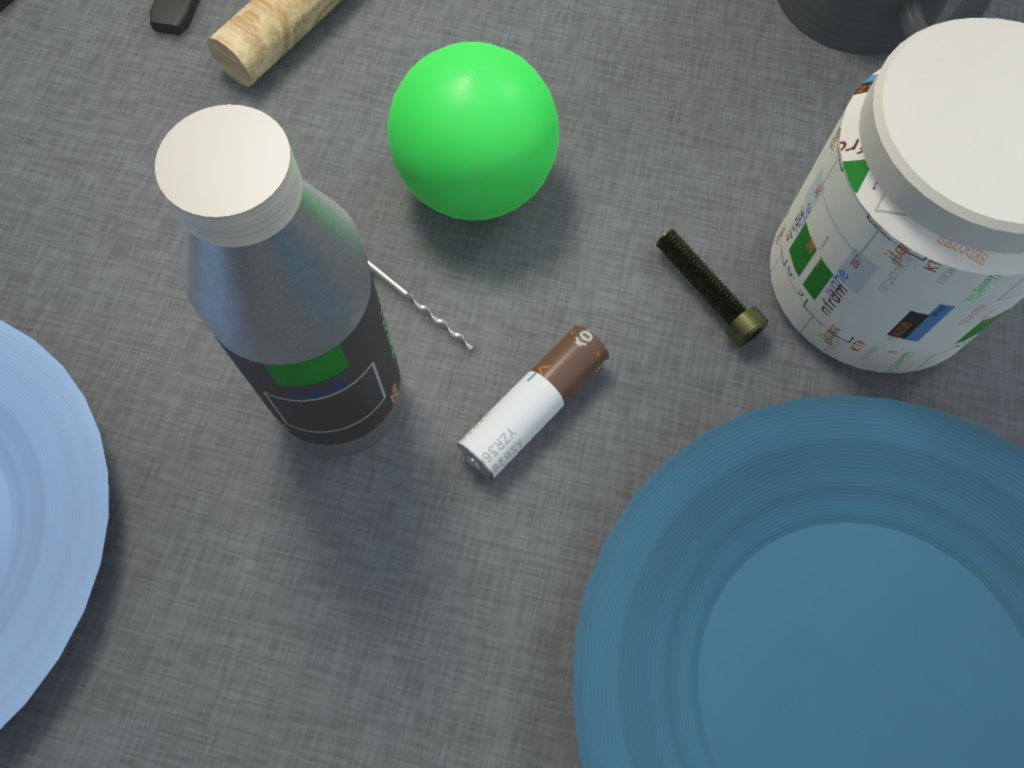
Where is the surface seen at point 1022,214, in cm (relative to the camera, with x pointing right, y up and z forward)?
(14.4, 4.8, 24.5)

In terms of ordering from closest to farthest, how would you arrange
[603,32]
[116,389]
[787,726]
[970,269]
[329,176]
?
[970,269] < [787,726] < [116,389] < [329,176] < [603,32]

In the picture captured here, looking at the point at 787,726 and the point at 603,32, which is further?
the point at 603,32

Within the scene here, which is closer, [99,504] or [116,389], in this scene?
[99,504]

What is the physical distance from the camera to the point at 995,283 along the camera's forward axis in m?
0.266

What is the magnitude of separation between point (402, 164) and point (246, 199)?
14.3 cm

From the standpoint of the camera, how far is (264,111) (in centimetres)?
38.3

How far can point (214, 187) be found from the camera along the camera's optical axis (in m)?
0.191

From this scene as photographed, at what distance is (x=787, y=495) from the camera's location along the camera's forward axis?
313mm

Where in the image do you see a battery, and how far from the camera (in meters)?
(533, 401), 0.315 meters

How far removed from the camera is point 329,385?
0.263 meters

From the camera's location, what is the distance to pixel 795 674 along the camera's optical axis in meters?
0.295

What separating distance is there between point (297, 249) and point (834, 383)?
221 mm

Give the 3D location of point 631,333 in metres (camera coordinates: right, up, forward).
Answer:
(0.048, 0.020, 0.346)

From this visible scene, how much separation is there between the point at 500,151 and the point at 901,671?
0.748 ft

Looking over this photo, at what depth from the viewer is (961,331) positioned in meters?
0.300

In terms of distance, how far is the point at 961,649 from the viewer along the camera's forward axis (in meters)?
0.299

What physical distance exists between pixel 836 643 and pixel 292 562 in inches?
7.59
